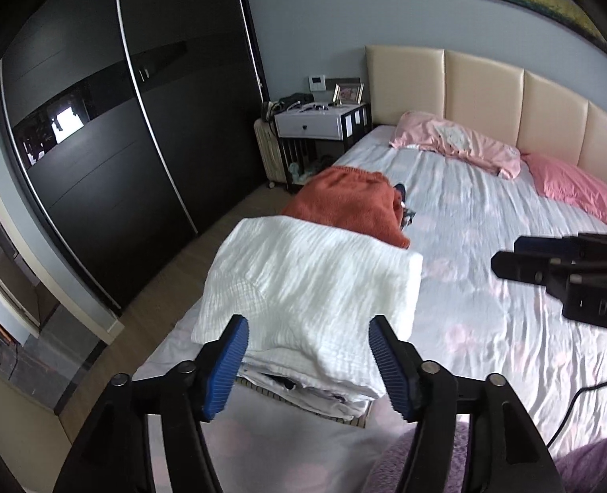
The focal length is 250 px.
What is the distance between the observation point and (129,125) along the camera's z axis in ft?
2.992

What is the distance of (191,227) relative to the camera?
4.838ft

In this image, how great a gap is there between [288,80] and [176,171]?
106.9 cm

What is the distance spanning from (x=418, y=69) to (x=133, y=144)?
159.0cm

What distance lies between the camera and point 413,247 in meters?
0.568

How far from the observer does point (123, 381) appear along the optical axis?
61mm

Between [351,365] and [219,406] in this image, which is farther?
[351,365]

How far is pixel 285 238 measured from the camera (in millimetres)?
374

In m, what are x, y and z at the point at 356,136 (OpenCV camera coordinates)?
(0.313, -0.665, 1.338)

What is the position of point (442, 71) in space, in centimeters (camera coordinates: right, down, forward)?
(74.8, -96.6, 91.1)

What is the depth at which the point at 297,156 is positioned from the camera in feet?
5.599

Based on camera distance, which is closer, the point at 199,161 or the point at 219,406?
the point at 219,406

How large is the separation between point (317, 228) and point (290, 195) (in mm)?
1433

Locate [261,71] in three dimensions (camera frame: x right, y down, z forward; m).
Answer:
(-0.329, -1.368, 1.528)

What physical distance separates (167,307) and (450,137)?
1708 mm

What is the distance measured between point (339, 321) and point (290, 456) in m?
0.256

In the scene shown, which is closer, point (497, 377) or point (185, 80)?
point (497, 377)

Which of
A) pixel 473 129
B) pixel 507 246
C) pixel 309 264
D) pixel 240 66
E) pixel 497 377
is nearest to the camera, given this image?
pixel 497 377

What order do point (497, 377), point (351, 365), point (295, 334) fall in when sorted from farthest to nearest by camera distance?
1. point (295, 334)
2. point (351, 365)
3. point (497, 377)

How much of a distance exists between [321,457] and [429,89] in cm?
158.0

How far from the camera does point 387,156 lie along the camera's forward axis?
3.195 ft

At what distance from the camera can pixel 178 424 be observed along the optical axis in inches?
1.95

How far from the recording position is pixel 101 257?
0.983 meters
